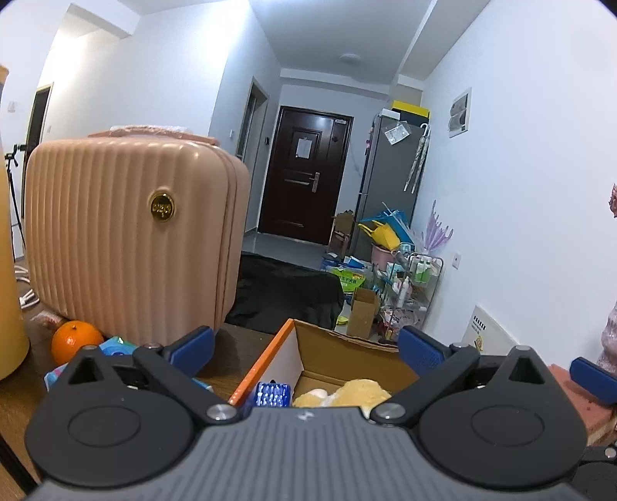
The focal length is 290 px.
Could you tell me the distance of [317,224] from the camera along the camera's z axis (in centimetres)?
451.8

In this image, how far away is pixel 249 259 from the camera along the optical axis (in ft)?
3.728

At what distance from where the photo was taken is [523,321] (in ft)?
2.750

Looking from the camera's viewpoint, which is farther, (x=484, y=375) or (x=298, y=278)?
(x=298, y=278)

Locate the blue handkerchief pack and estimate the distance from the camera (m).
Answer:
(272, 393), 0.177 m

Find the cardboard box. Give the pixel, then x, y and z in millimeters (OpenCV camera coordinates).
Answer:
[347, 357], at (45, 111, 308)

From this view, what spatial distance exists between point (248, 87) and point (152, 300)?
3260mm

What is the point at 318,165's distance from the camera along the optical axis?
14.092 ft

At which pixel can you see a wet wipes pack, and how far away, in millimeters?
[116, 344], 219 millimeters

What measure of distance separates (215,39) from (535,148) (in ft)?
8.707

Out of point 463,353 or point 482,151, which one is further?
point 482,151

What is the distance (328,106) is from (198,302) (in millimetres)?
4455

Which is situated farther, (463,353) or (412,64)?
(412,64)

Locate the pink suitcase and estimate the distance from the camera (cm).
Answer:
[127,243], 23.8 cm

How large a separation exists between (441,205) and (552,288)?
1.367 meters

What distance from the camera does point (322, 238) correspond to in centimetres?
456.8

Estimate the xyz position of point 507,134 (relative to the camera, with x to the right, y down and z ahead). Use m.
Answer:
(1.009, -0.622, 1.099)

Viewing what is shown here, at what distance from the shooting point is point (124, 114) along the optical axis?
2235mm

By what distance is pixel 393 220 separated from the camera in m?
2.291

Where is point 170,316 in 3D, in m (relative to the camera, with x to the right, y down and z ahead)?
(-0.132, 0.057, 0.253)

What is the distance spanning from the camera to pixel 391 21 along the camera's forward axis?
1.949 metres
